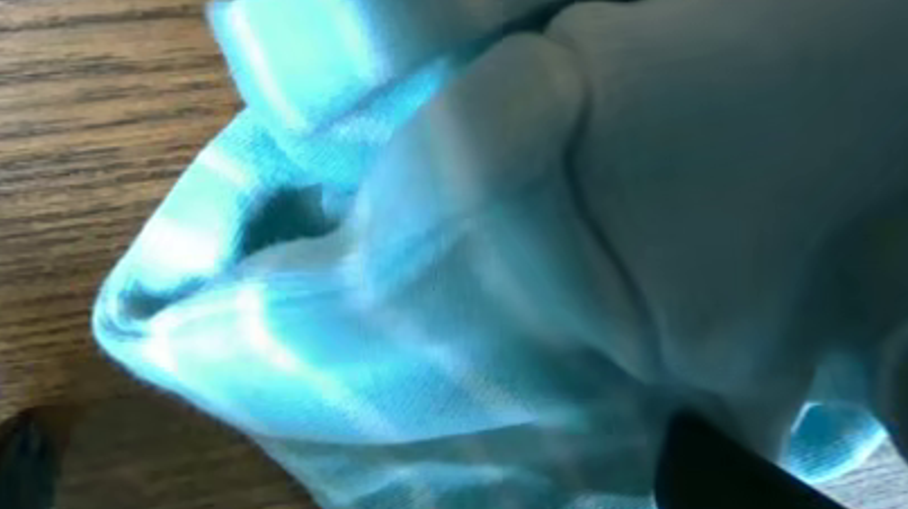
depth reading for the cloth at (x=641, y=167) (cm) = 7.2
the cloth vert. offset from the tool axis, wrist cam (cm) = up by 4.3
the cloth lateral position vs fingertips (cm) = right by 2.9
